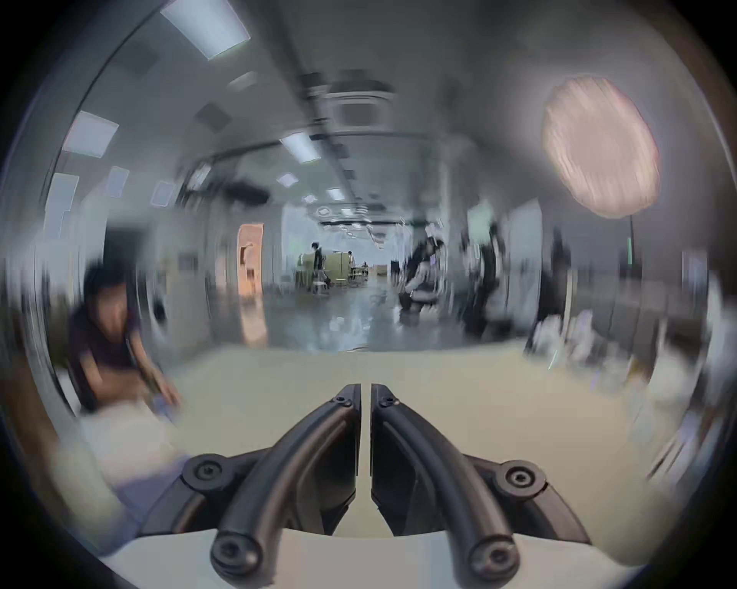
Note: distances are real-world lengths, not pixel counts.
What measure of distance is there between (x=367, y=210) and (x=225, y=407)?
23.516 feet

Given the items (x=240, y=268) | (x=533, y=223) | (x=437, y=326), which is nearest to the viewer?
(x=533, y=223)

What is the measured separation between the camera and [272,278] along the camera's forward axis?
662.5cm

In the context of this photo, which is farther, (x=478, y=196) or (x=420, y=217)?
(x=420, y=217)

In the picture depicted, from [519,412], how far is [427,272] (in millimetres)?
3674

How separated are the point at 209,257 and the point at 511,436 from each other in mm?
7868

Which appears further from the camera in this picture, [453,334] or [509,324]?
[453,334]

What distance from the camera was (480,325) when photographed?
7.929 feet

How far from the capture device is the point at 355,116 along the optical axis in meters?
2.599

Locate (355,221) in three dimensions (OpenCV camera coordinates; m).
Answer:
(-0.460, -2.455, 6.962)

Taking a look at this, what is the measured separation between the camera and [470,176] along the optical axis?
5225mm

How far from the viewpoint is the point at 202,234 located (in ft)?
18.041

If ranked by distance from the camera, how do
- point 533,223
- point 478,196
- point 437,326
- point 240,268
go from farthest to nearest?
point 240,268 > point 478,196 > point 437,326 > point 533,223

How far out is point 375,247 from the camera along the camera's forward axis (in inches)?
269.14

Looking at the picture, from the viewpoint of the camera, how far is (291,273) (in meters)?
6.680

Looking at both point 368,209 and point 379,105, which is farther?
point 368,209

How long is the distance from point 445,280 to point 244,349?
379.6 centimetres

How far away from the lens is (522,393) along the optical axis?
55.8 cm

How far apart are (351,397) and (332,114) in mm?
3758

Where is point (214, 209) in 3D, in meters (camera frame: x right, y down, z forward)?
(-5.136, -2.868, 5.695)

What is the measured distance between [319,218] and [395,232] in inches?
107.22

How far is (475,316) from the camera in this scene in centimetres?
244.8

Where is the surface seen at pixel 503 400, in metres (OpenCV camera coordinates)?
(0.418, 0.329, 0.543)
